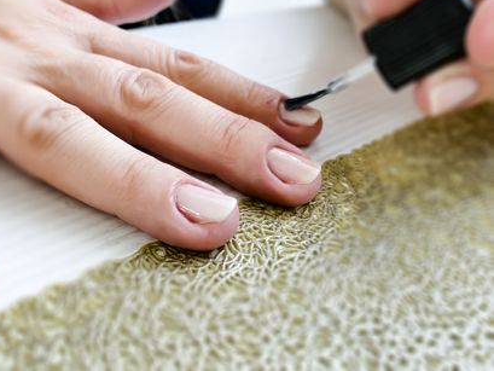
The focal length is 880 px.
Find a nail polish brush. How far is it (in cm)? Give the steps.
Location: (410, 44)
Edges: (286, 109), (470, 5)
Span in the image = √((470 − 286)² + (109 − 5)²) = 211 px
True span ≈ 5.5 cm
Distance = focal length × true span ÷ span in the image = 880 × 5.5 ÷ 211 = 22.9 cm
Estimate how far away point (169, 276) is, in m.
0.20
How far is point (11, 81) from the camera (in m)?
0.22
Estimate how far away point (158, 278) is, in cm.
19.4
